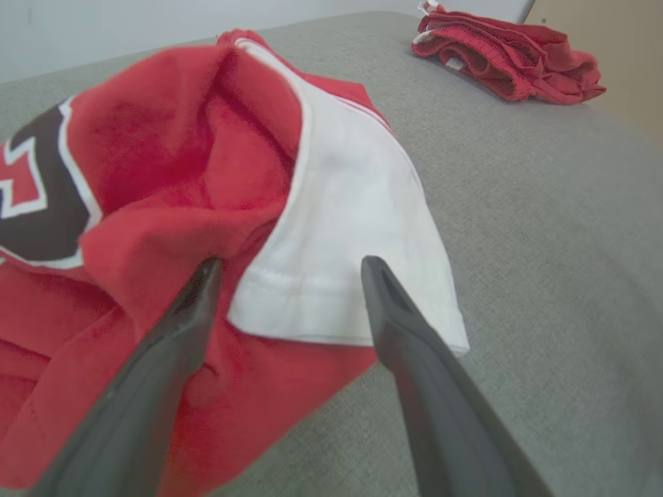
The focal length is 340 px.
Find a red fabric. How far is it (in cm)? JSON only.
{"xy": [520, 58], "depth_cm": 30.3}
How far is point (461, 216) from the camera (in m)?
0.22
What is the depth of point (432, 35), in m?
0.34
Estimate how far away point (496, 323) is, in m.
0.18
